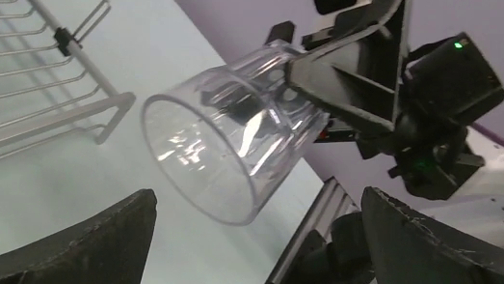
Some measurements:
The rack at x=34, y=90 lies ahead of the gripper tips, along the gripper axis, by 0.25 m.
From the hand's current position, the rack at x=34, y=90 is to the left.
